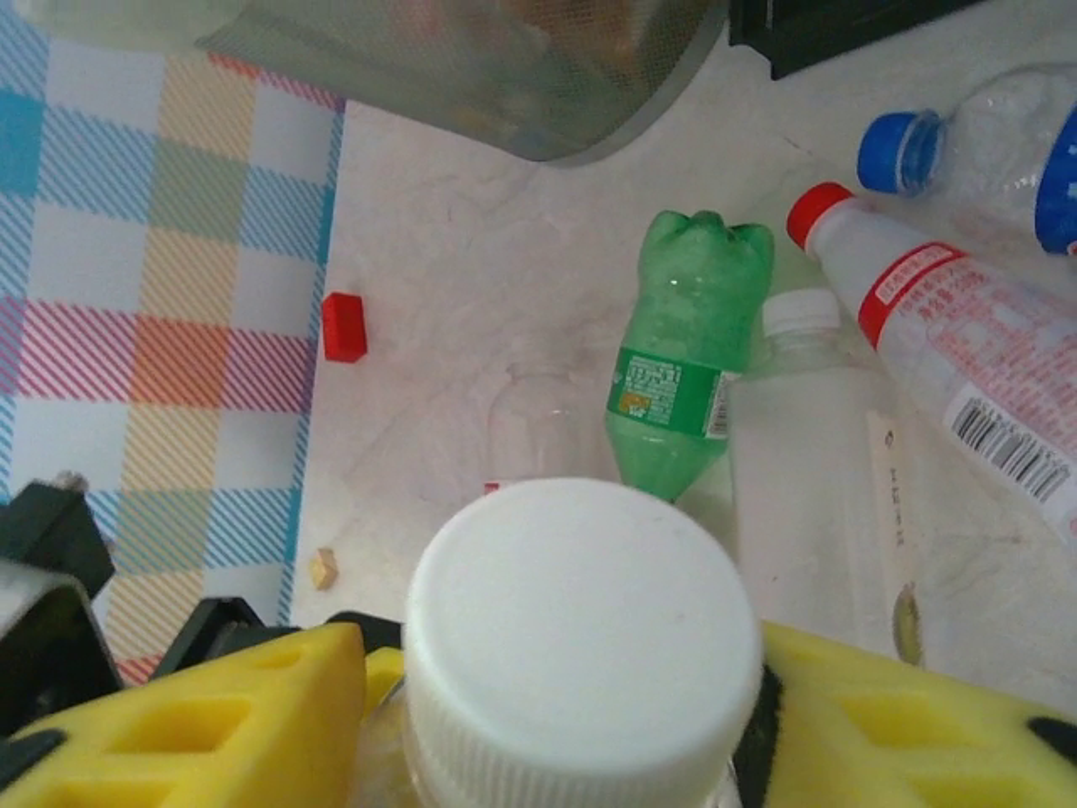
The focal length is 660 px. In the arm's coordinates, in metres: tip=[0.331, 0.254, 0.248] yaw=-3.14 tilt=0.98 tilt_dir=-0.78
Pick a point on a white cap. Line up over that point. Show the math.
White cap: at (583, 640)
Spot straight below the gripper: (983, 564)
Gap right in the picture ≈ 0.024 m (as if seen from straight overhead; perspective puts the point's pixel left of the landing spot)
Gap up in the picture ≈ 0.007 m (as if seen from straight overhead; perspective puts the point's pixel below the landing spot)
Picture right, in the arm's axes = (cos(yaw), sin(yaw)) = (cos(-3.14), sin(-3.14)) = (-1.000, -0.002)
Picture up, in the arm's axes = (-sin(yaw), cos(yaw)) = (0.002, -1.000)
Move = gap right × picture right + gap up × picture up = 0.024 × (-1.000, -0.002) + 0.007 × (0.002, -1.000) = (-0.024, -0.007) m
Target = tip + move = (0.331, 0.254) + (-0.024, -0.007) = (0.307, 0.247) m
Length of the move = √((-0.024)² + (-0.007)²) = 0.025 m
Lined up to begin with (within 0.02 m)? 0.025 ≥ 0.02, so no
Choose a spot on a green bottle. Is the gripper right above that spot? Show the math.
Green bottle: at (682, 364)
Spot straight below the gripper: (983, 564)
Gap right in the picture ≈ -0.093 m
Gap up in the picture ≈ 0.086 m
Picture right, in the arm's axes = (cos(yaw), sin(yaw)) = (cos(-3.14), sin(-3.14)) = (-1.000, -0.002)
Picture up, in the arm's axes = (-sin(yaw), cos(yaw)) = (0.002, -1.000)
Move = gap right × picture right + gap up × picture up = -0.093 × (-1.000, -0.002) + 0.086 × (0.002, -1.000) = (0.093, -0.086) m
Target = tip + move = (0.331, 0.254) + (0.093, -0.086) = (0.424, 0.168) m
Length of the move = √(0.093² + (-0.086)²) = 0.127 m
Lined up (within 0.02 m)? 0.127 ≥ 0.02, so no
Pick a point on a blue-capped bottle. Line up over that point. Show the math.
Blue-capped bottle: at (993, 145)
Spot straight below the gripper: (983, 564)
Gap right in the picture ≈ 0.030 m
Gap up in the picture ≈ 0.138 m
Picture right, in the arm's axes = (cos(yaw), sin(yaw)) = (cos(-3.14), sin(-3.14)) = (-1.000, -0.002)
Picture up, in the arm's axes = (-sin(yaw), cos(yaw)) = (0.002, -1.000)
Move = gap right × picture right + gap up × picture up = 0.030 × (-1.000, -0.002) + 0.138 × (0.002, -1.000) = (-0.030, -0.138) m
Target = tip + move = (0.331, 0.254) + (-0.030, -0.138) = (0.301, 0.116) m
Length of the move = √((-0.030)² + (-0.138)²) = 0.141 m
Lined up to begin with (within 0.02 m)? 0.141 ≥ 0.02, so no
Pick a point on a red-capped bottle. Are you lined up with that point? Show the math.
Red-capped bottle: at (943, 337)
Spot straight below the gripper: (983, 564)
Gap right in the picture ≈ 0.009 m (as if seen from straight overhead; perspective puts the point's pixel left of the landing spot)
Gap up in the picture ≈ 0.077 m
Picture right, in the arm's axes = (cos(yaw), sin(yaw)) = (cos(-3.14), sin(-3.14)) = (-1.000, -0.002)
Picture up, in the arm's axes = (-sin(yaw), cos(yaw)) = (0.002, -1.000)
Move = gap right × picture right + gap up × picture up = 0.009 × (-1.000, -0.002) + 0.077 × (0.002, -1.000) = (-0.009, -0.077) m
Target = tip + move = (0.331, 0.254) + (-0.009, -0.077) = (0.322, 0.177) m
Length of the move = √((-0.009)² + (-0.077)²) = 0.078 m
Lined up (within 0.02 m)? 0.078 ≥ 0.02, so no
